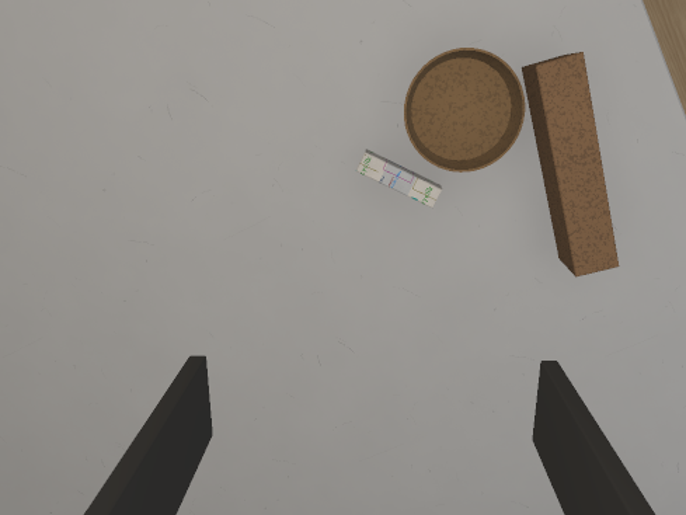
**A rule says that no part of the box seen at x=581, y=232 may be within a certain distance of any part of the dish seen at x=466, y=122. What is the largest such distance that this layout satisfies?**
approx. 0.7 centimetres

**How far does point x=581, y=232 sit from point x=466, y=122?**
approx. 11.9 centimetres

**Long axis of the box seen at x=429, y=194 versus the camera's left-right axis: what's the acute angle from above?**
approx. 25 deg

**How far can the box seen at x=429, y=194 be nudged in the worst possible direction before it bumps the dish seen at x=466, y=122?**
approx. 1.4 centimetres

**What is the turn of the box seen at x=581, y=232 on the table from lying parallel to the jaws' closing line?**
approx. 74 deg

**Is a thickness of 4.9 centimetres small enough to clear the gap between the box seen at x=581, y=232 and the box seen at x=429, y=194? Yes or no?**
yes

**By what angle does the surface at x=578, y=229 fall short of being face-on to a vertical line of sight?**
approx. 0 deg

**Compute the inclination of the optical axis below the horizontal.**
approx. 73 deg

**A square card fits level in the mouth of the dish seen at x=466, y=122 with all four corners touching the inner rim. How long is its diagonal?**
approx. 8.4 centimetres

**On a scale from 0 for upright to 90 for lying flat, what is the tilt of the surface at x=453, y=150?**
approx. 90 deg

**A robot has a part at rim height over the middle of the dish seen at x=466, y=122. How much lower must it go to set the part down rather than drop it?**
approx. 2.3 centimetres

